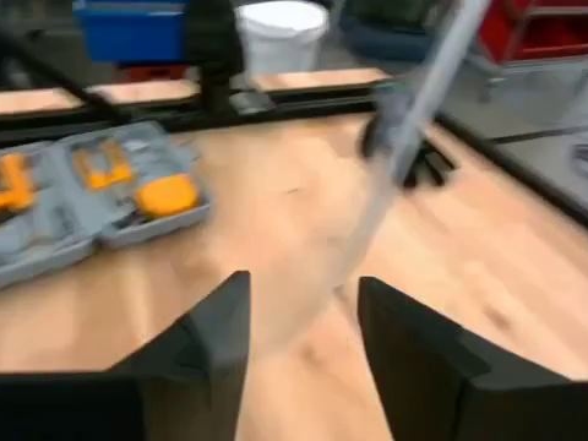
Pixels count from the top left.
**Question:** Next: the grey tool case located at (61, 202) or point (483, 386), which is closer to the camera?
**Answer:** point (483, 386)

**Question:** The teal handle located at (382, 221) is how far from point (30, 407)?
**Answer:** not found

